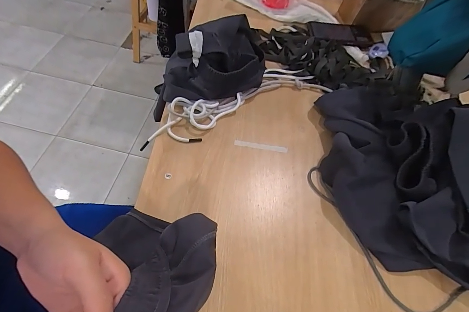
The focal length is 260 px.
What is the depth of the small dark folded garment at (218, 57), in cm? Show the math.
Edge pixels: (166, 65), (265, 65)
True size ≈ 20.0 cm
Size in the image = 265 − 166 = 99 px
Depth = focal length × true size ÷ size in the image = 260 × 20.0 ÷ 99 = 52.5 cm
